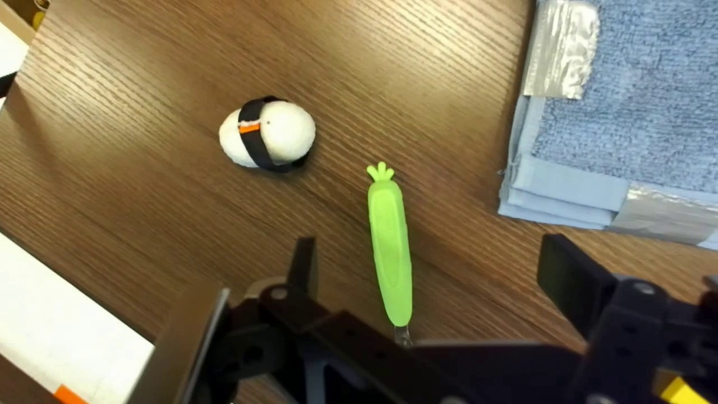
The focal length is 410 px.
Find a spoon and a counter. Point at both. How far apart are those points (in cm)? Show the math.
Spoon: pixel (391, 243), depth ~ 23.9 cm
Counter: pixel (136, 225), depth ~ 28.6 cm
Gap across the image ~ 17.4 cm
Depth gap = 28.6 - 23.9 = 4.7 cm
Total distance = sqrt(gap across the image**2 + depth gap**2) = sqrt(17.4**2 + 4.7**2) = 18.0 cm
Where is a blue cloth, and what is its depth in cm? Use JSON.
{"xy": [629, 113], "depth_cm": 20.7}
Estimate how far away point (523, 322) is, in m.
0.256
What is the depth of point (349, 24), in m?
0.248
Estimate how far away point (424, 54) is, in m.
0.245
